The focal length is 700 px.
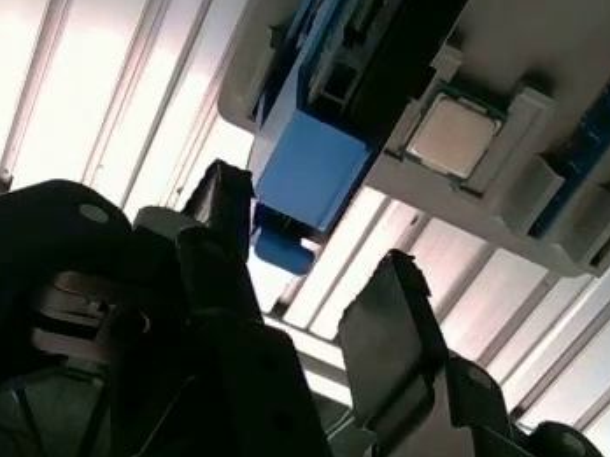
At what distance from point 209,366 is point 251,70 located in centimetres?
24.4

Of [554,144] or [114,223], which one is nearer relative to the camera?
[114,223]

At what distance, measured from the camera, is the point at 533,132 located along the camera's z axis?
0.321 metres

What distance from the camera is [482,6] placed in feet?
1.011

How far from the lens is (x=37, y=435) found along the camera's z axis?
1471mm

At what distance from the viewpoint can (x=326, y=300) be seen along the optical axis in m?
0.383

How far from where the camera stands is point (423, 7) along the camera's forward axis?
165 mm

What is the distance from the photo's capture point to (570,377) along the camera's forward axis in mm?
407

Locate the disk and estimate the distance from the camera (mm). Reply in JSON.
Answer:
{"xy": [318, 153], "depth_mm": 175}

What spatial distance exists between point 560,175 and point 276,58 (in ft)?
0.449

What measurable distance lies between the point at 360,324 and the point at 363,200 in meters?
0.215

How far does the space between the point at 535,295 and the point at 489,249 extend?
0.133ft

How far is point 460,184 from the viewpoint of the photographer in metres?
0.334

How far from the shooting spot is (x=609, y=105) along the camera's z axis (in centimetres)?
31.7

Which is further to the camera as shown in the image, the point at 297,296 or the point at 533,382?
the point at 533,382

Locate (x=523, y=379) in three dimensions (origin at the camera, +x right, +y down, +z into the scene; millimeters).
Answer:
(127, 88, 407)

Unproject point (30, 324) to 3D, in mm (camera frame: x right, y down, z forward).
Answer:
(-39, 14, 97)

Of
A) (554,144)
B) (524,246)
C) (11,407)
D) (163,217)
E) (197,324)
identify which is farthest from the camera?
(11,407)
